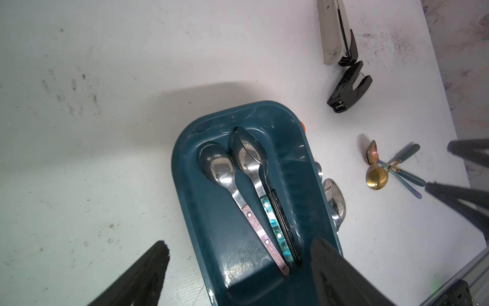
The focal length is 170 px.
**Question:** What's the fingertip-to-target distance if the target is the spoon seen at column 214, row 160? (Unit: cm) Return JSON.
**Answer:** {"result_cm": 14.2}

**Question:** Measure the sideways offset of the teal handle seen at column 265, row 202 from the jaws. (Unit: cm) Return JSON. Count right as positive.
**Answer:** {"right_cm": 3.4}

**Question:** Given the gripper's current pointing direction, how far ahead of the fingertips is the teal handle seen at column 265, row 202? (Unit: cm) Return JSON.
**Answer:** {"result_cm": 12.7}

